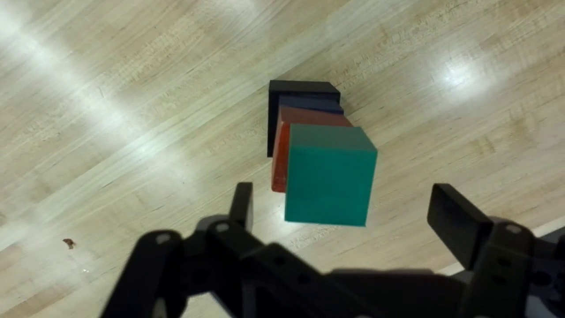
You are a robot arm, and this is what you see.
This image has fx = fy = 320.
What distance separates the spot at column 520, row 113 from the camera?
0.372 meters
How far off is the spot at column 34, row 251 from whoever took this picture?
0.445 meters
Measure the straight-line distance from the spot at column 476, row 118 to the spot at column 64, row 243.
0.548 meters
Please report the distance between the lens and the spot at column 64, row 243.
0.440 meters
